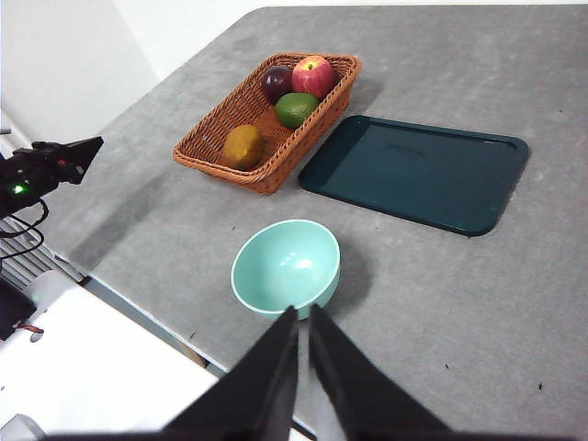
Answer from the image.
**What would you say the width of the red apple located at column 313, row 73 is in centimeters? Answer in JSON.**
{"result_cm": 7.0}

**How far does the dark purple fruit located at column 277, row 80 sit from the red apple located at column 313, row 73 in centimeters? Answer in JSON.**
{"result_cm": 7.2}

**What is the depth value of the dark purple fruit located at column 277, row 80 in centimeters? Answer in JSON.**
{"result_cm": 67.5}

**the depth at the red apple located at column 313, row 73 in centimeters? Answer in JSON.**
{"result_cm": 63.3}

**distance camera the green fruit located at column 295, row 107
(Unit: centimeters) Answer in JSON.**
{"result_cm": 62.2}

